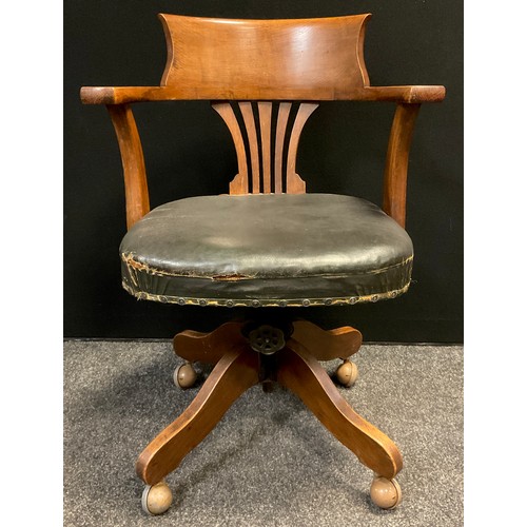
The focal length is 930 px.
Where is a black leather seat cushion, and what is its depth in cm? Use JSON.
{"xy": [266, 251], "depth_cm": 141.1}
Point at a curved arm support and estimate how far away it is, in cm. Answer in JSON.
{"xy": [131, 162], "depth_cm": 161.0}
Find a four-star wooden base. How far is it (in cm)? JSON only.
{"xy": [267, 367], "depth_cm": 175.8}
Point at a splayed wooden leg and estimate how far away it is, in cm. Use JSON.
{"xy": [336, 411], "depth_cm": 161.0}
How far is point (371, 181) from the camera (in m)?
2.15
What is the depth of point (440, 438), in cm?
176.5
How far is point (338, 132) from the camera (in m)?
2.13
